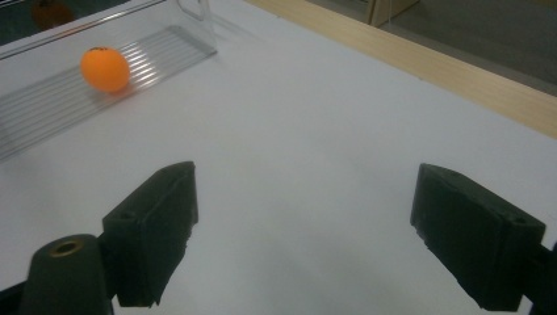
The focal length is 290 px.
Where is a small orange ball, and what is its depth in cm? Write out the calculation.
Pixel: (105, 68)
Edge pixels: (105, 47), (105, 91)
Span in pixels = 91 − 47 = 44 px
True span ≈ 3.8 cm
Distance = focal length × true span ÷ span in pixels = 290 × 3.8 ÷ 44 = 25.0 cm
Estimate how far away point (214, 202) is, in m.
0.203
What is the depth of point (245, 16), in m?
0.375
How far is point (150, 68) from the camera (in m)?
0.303
